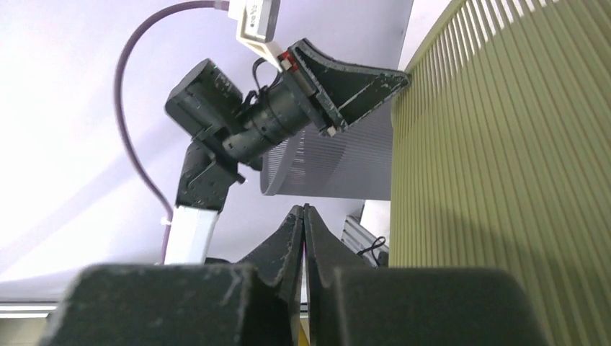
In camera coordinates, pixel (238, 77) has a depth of 73.7 centimeters.
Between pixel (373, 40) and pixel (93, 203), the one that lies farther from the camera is pixel (373, 40).
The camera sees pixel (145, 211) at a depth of 74.9 centimeters.
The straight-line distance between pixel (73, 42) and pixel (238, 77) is 32.5 centimeters.
